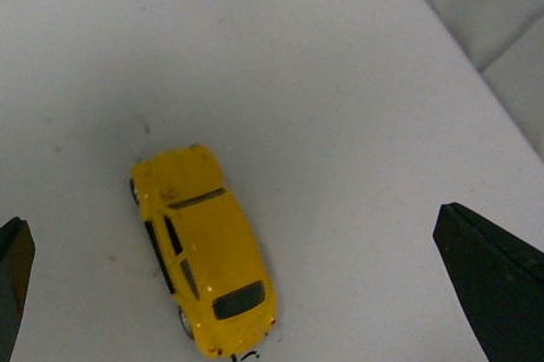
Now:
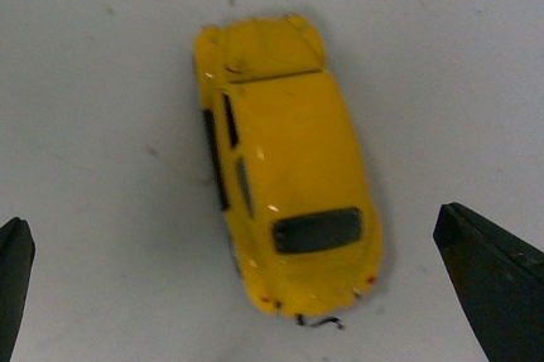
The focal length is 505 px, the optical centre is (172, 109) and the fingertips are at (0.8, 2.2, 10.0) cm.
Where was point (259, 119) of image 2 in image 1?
[193, 231]
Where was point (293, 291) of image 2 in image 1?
[228, 341]
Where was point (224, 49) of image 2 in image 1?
[156, 179]
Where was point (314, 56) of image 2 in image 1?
[218, 178]
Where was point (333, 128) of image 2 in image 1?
[240, 230]
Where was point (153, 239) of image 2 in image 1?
[125, 323]
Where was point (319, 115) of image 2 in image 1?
[230, 223]
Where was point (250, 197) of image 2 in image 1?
[196, 287]
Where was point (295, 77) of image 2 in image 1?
[211, 199]
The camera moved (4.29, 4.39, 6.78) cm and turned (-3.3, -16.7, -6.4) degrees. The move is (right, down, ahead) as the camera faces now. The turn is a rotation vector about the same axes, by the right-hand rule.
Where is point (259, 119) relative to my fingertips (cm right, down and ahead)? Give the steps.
Match in image 1: (193, 231)
Lens distortion: small
Corrected for the turn = (193, 231) rotated by (3.3, 16.7, 6.4) degrees = (332, 216)
Shift in y = 216 - 119 = 97 px
Pixels from centre = 216 - 109 = 107 px
Depth = (focal length · move down - pixels from centre · move ahead) / shift = (505 · 4.39 - 107 · 6.78) / 97 = (2216.95 - 725.46) / 97 = 1491.49 / 97 = 15.4 cm
Right of the camera = (x - centre x) · depth / focal length = (259 - 172) · 15.4 / 505 = 2.7 cm
Down from the camera = (y - centre y) · depth / focal length = (119 - 109) · 15.4 / 505 = 0.3 cm
Offset = (right, down, depth) - fingertips = (2.7, 0.3, 15.4) - (0.8, 2.2, 10.0) = (1.9, -1.9, 5.4) cm
Between the fingers? no
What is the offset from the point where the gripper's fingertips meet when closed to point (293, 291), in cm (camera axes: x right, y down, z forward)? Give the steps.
Match in image 1: (228, 341)
Lens distortion: small
Corrected for the turn = (228, 341) rotated by (3.3, 16.7, 6.4) degrees = (356, 335)
Shift in x = 356 - 293 = 63 px
Pixels from centre = 356 - 172 = 184 px
Depth = (focal length · move right - pixels from centre · move ahead) / shift = (505 · 4.29 - 184 · 6.78) / 63 = (2166.45 - 1247.52) / 63 = 918.93 / 63 = 14.6 cm
Right of the camera = (x - centre x) · depth / focal length = (293 - 172) · 14.6 / 505 = 3.5 cm
Down from the camera = (y - centre y) · depth / focal length = (291 - 109) · 14.6 / 505 = 5.3 cm
Offset = (right, down, depth) - fingertips = (3.5, 5.3, 14.6) - (0.8, 2.2, 10.0) = (2.7, 3.1, 4.6) cm
Between the fingers? no
